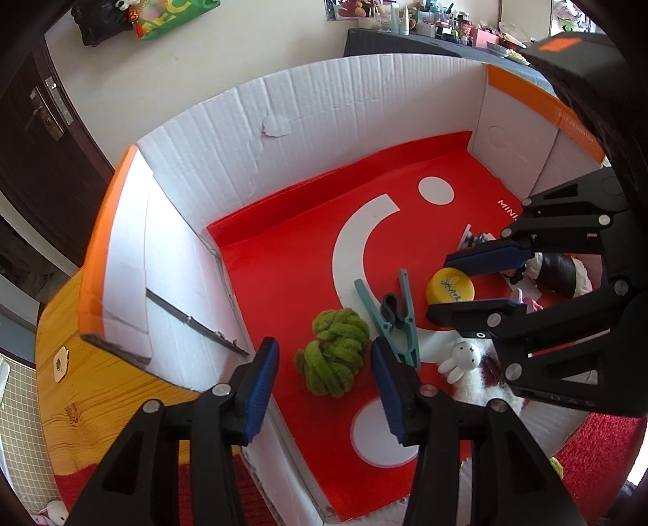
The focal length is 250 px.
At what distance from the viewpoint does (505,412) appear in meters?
0.057

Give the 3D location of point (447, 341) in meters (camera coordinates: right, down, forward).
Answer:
(0.083, 0.041, 0.149)

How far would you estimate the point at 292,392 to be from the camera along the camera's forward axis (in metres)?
0.150

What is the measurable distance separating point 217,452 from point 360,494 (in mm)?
124

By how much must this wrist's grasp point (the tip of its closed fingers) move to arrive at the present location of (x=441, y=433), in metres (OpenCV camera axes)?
(0.034, 0.009, -0.075)

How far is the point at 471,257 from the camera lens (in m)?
0.136

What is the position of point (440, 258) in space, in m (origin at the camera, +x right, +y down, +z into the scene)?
(0.088, -0.017, 0.174)

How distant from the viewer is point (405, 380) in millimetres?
85

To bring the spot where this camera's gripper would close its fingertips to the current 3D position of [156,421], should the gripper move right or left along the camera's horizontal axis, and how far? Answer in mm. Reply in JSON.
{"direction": "left", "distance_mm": 54}

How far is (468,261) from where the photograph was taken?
0.140 meters

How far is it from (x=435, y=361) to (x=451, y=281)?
53 millimetres

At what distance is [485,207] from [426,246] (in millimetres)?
82

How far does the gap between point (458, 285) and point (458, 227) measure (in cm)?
6.5

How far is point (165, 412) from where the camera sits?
6.6 cm

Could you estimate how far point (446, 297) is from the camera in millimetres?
146

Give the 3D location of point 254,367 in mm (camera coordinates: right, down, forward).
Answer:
(-28, 35, 93)

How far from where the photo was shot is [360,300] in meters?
0.169

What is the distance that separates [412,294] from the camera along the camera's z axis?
0.166m

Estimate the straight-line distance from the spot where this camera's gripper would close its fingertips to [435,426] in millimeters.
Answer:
79

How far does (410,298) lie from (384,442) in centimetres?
9.6
